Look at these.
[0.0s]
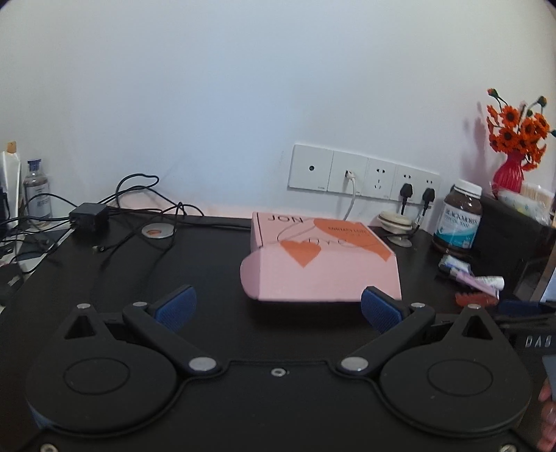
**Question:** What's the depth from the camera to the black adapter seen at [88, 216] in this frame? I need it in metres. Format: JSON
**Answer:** {"result_m": 0.335}

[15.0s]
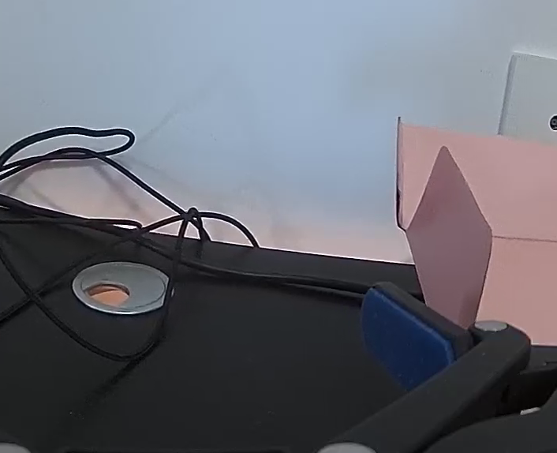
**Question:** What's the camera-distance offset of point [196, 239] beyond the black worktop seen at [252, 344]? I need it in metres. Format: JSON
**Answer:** {"result_m": 0.097}

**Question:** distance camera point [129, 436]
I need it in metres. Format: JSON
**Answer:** {"result_m": 0.229}

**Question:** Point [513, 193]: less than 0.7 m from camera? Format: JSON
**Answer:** {"result": true}

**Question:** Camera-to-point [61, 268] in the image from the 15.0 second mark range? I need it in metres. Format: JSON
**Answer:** {"result_m": 0.341}

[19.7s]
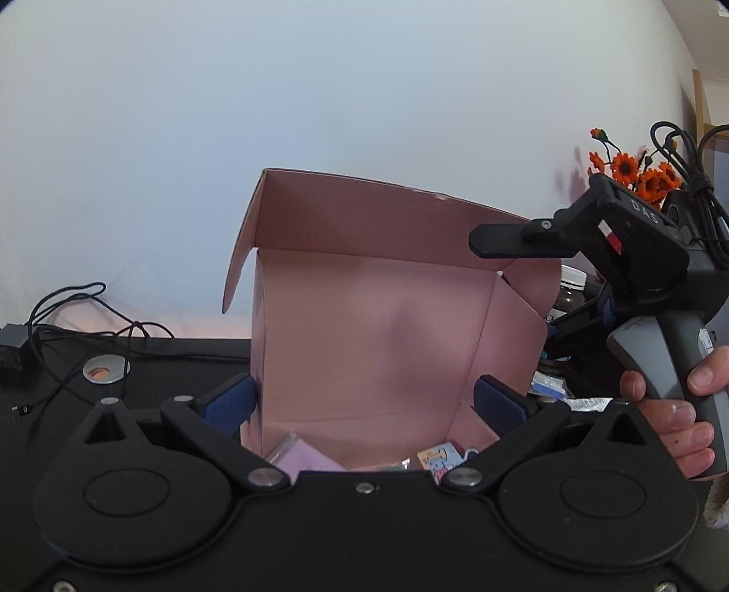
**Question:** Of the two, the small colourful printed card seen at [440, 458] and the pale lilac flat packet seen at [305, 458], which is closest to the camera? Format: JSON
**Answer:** {"result": "pale lilac flat packet"}

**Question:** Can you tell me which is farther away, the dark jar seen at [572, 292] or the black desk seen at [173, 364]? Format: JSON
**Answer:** {"result": "dark jar"}

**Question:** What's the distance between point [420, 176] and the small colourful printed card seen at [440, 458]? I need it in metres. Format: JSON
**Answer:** {"result_m": 0.392}

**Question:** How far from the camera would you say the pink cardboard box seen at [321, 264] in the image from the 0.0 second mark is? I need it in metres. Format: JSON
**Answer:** {"result_m": 0.274}

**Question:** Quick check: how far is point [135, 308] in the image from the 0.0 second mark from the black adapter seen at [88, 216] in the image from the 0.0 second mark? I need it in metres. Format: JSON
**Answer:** {"result_m": 0.356}

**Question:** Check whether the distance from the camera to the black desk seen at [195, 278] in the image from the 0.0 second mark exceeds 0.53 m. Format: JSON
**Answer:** {"result": false}

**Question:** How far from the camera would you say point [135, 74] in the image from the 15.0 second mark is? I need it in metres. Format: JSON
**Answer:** {"result_m": 0.397}

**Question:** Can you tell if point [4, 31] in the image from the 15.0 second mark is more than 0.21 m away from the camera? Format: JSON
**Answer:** {"result": true}

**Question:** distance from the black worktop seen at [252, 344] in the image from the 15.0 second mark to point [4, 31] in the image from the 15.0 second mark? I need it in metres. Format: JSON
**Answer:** {"result_m": 0.290}

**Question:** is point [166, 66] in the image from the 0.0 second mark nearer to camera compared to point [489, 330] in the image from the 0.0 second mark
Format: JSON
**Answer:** {"result": false}

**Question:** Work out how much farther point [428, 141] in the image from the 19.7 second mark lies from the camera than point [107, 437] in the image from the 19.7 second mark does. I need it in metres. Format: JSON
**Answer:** {"result_m": 0.399}

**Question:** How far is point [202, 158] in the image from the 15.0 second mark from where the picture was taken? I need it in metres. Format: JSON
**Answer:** {"result_m": 0.416}

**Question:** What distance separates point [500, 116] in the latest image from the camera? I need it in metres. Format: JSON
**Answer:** {"result_m": 0.502}

